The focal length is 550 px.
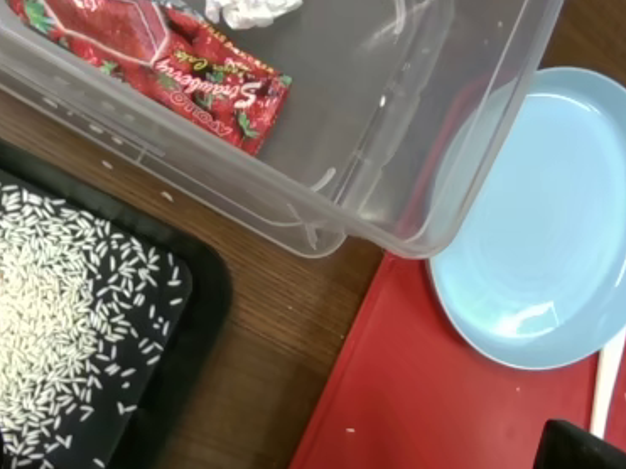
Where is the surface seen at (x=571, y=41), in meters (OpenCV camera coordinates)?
(0.175, -0.131, 0.389)

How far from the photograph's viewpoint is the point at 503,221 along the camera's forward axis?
1.180 ft

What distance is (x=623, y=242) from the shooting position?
0.388 metres

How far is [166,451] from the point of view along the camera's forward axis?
279 mm

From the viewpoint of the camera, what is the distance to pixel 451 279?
13.52 inches

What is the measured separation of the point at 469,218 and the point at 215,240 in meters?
0.161

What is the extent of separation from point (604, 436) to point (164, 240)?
34.5cm

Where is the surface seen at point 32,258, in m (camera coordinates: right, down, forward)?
(-0.133, 0.012, 0.251)

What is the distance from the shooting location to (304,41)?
304 millimetres

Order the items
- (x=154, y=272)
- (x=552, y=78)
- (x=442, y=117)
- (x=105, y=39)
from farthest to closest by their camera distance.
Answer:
1. (x=552, y=78)
2. (x=442, y=117)
3. (x=154, y=272)
4. (x=105, y=39)

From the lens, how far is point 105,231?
0.868ft

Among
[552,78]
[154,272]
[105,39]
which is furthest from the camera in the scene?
[552,78]

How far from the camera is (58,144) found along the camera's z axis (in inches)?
10.15

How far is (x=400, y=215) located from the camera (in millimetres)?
269

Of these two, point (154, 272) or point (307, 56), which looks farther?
point (307, 56)

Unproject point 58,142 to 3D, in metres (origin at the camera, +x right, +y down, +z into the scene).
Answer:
(-0.123, -0.045, 0.258)

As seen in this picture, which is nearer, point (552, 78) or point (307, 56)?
point (307, 56)

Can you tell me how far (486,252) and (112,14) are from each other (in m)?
0.254

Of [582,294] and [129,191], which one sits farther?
[582,294]

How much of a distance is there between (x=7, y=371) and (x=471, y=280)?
267mm

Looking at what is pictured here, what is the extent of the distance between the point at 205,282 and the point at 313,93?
11.9 cm

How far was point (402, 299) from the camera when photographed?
13.19 inches

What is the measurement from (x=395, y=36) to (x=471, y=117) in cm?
10.8
